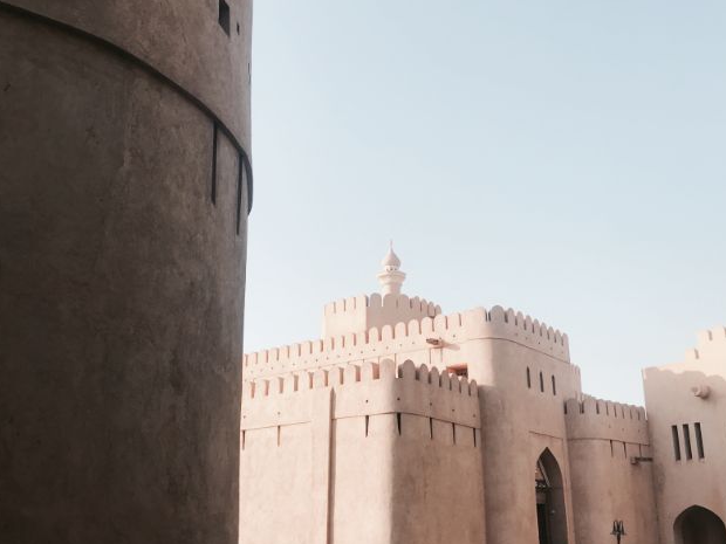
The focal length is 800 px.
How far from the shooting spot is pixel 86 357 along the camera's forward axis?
5526 mm

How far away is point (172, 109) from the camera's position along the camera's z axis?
677 cm

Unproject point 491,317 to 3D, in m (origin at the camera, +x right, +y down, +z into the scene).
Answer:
(3.36, 1.20, 20.91)

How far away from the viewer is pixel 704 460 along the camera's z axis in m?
23.4

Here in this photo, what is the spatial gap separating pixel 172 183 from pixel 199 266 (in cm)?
72

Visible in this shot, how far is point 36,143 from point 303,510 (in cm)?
1379

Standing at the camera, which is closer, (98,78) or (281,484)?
(98,78)

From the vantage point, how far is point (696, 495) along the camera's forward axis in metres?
23.2

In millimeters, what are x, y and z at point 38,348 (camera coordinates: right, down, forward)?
(-2116, 498, 5280)

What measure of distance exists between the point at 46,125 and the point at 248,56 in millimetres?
3354

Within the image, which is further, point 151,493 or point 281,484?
point 281,484

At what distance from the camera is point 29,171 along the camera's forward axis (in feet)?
18.2

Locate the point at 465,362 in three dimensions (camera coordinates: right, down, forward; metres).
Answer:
(2.69, 2.37, 20.97)

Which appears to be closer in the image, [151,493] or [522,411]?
[151,493]

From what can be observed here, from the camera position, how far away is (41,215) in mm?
5516

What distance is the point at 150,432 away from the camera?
5.88m

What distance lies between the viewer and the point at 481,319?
20.9 m

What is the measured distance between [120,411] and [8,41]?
270 centimetres

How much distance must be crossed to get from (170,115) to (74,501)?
3.18 metres

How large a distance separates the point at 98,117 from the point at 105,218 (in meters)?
0.78

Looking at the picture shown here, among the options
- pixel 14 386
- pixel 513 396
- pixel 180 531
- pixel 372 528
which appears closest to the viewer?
pixel 14 386

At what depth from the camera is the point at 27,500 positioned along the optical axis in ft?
16.3

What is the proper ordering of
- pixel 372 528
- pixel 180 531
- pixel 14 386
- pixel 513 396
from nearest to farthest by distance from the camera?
pixel 14 386
pixel 180 531
pixel 372 528
pixel 513 396
